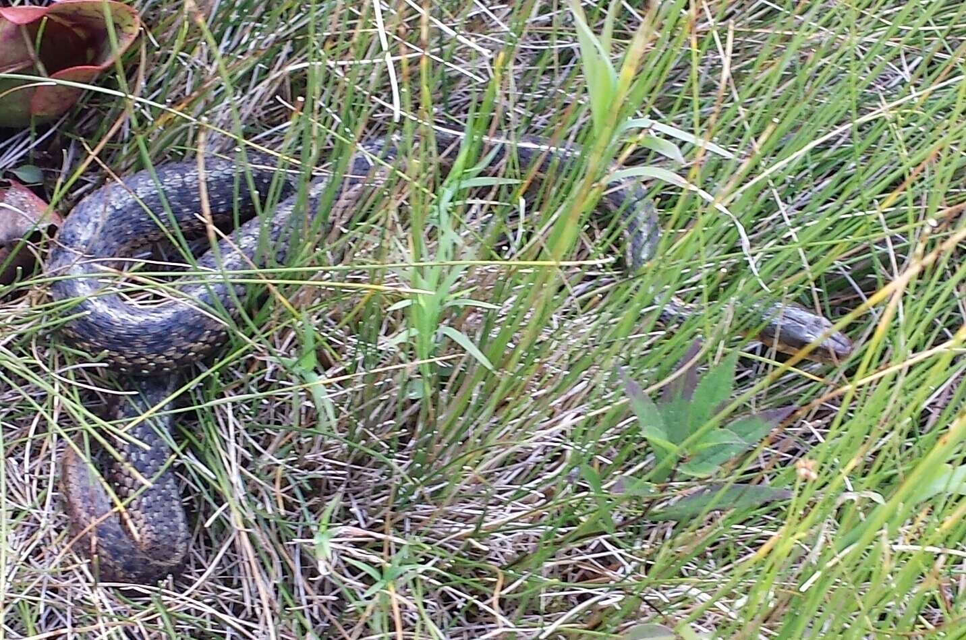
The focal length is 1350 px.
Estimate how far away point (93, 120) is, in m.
0.535
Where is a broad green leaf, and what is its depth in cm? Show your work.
Position in the image: (720, 500)
Endpoints: (647, 516), (788, 490)
Size in the image = √((788 - 647)² + (516 - 490)²) = 143 px
Physical size ≈ 4.4 cm
Distance from the camera = focal length × physical size / size in the image = 1350 × 4.4 / 143 = 41.5 cm
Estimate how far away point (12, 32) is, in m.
0.491
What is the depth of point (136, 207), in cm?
55.9
